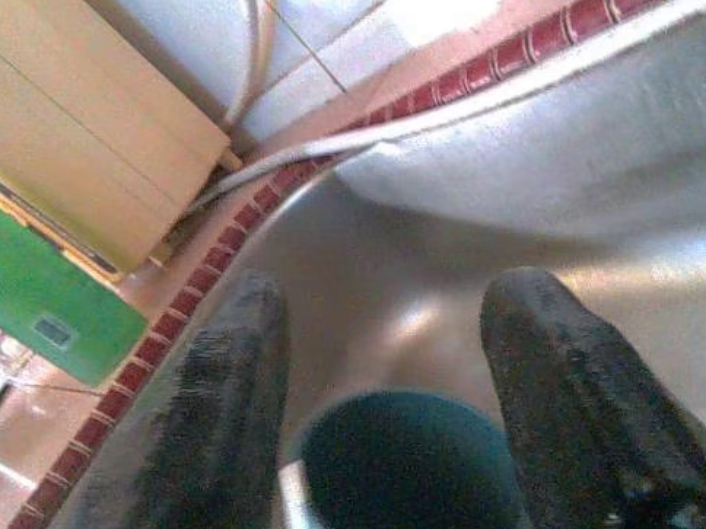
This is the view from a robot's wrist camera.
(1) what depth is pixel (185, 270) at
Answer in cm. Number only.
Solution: 41.1
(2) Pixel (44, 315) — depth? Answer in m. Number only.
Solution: 0.355
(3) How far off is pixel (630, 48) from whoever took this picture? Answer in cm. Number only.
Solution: 22.0
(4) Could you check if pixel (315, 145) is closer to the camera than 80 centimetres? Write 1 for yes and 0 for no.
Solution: 1
